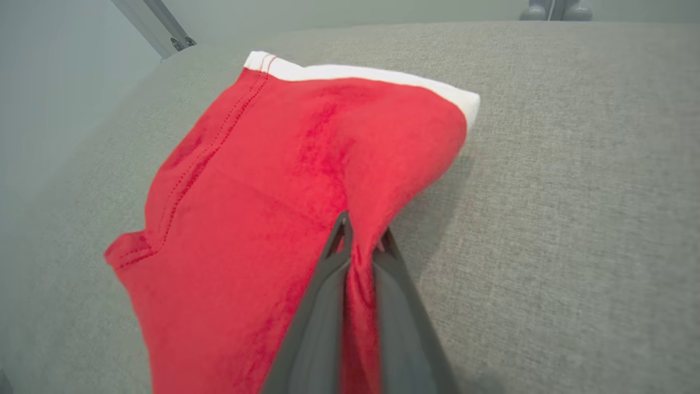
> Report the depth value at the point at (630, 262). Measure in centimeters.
11.5 cm
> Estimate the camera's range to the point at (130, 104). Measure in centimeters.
37.6 cm
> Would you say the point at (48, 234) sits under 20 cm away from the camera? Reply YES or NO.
NO
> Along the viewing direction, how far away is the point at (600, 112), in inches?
6.3 in
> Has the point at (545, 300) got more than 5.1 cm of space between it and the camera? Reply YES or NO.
YES
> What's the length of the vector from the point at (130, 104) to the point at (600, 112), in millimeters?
519 mm
